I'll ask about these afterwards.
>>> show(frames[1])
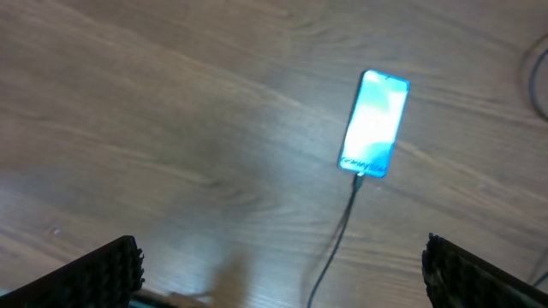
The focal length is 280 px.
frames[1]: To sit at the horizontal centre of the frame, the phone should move left.
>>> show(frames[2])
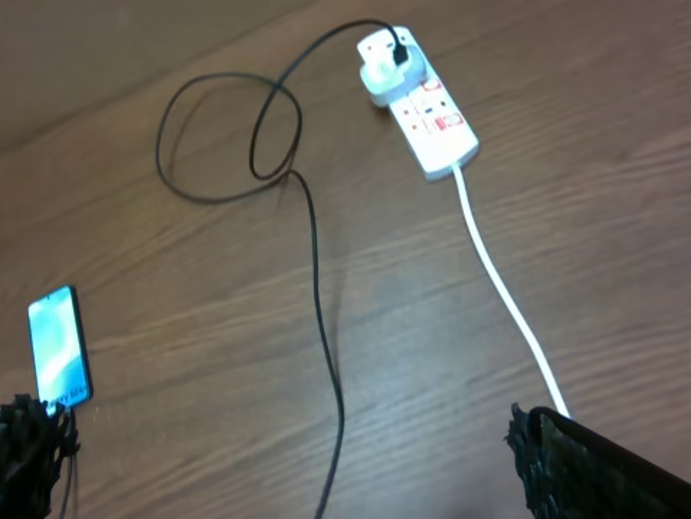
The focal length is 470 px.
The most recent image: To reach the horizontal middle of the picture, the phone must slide right.
